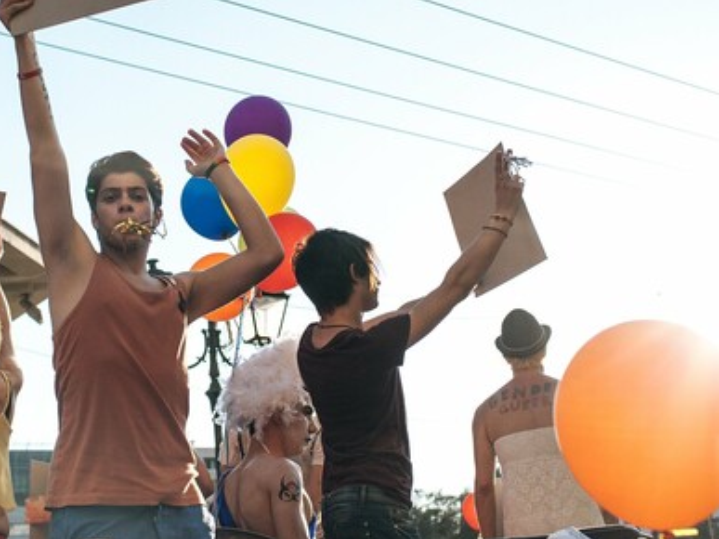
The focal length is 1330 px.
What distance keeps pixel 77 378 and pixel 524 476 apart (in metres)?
2.52

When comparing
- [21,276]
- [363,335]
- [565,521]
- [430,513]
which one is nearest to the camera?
[363,335]

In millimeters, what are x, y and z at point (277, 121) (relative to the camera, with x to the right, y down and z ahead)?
(-494, -892, 7978)

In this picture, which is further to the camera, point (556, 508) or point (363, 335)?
point (556, 508)

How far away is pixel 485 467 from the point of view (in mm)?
5441

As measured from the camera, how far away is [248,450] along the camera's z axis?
5014 mm

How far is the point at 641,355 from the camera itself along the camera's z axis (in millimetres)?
4029

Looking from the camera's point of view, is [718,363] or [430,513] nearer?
[718,363]

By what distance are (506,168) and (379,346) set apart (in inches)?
27.9

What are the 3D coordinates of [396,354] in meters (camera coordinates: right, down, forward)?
(0.11, 0.24, 3.85)

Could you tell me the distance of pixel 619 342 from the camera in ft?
13.4

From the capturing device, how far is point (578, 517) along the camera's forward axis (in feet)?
16.9

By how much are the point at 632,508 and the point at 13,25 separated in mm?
2329

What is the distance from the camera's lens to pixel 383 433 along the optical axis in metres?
3.87

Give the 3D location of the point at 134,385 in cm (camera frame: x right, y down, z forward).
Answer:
(-54, 28, 319)

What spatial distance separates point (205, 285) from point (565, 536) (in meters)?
1.22

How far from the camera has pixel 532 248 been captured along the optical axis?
4.17 meters

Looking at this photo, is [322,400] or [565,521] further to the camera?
[565,521]

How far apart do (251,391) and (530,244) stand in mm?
1352

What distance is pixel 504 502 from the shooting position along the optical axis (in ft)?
17.5

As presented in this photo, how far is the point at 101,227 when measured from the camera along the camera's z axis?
3.40m

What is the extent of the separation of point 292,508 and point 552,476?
1.21 metres

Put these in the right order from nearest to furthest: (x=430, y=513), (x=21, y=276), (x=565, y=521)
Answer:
(x=565, y=521) < (x=21, y=276) < (x=430, y=513)
